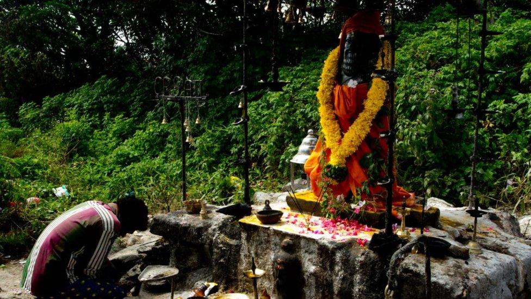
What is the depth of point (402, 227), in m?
4.230
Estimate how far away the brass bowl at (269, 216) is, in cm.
496.9
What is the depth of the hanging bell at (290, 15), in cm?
503.1
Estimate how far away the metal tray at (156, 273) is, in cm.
412.1
